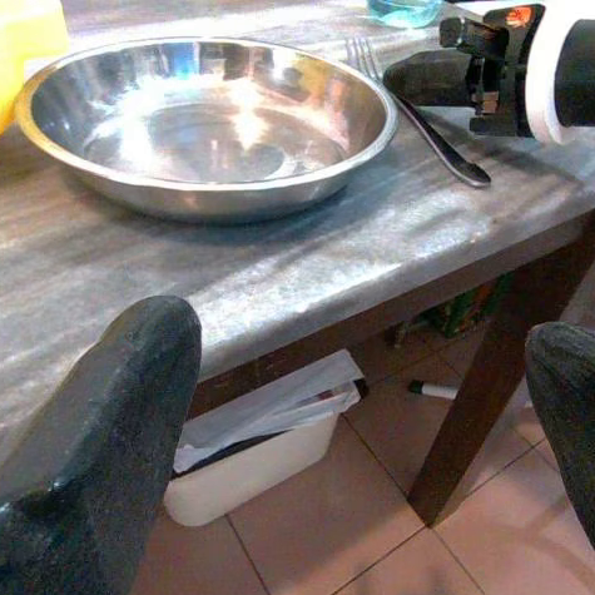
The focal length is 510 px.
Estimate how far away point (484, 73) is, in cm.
25.3
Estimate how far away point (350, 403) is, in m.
0.736
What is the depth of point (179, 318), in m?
0.089
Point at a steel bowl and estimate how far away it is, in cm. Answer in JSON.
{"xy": [183, 128], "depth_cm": 26.1}
